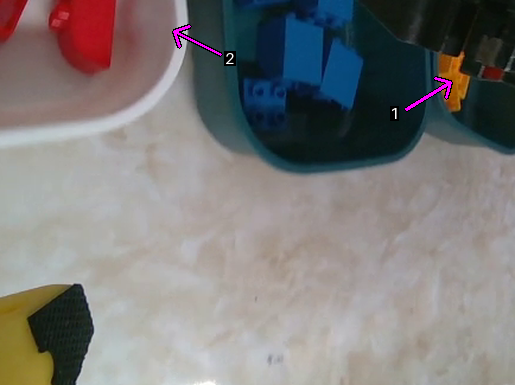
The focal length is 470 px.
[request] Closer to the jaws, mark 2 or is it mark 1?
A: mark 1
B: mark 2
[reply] B
